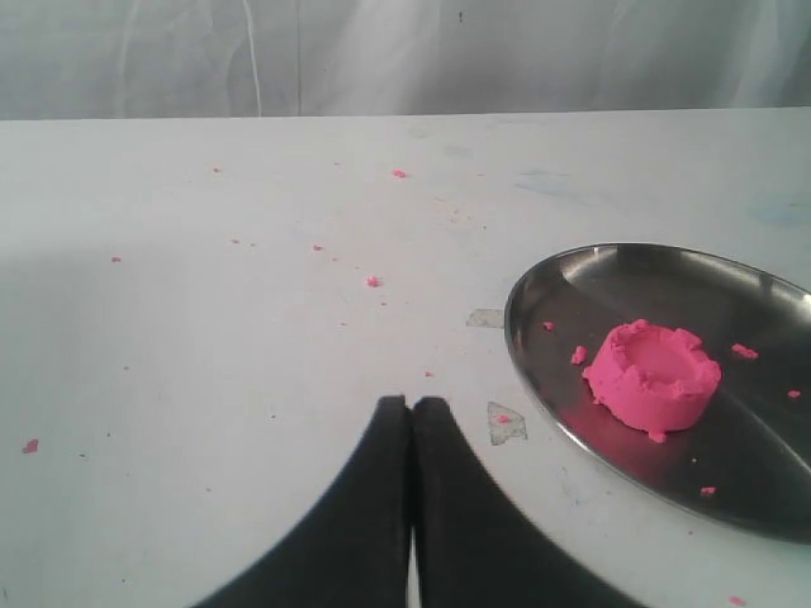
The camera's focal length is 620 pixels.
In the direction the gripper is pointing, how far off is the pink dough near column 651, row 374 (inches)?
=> Estimated 8.1 in.
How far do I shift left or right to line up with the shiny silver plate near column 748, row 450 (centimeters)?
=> About 18.6 cm right.
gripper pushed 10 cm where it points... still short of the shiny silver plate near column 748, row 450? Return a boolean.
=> true
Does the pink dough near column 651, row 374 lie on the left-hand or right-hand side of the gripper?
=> Right, judging by the image.
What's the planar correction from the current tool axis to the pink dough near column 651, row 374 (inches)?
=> Shift 5.3 in right and 4.0 in down.
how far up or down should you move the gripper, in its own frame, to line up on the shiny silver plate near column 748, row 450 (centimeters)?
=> Move 13.8 cm down.
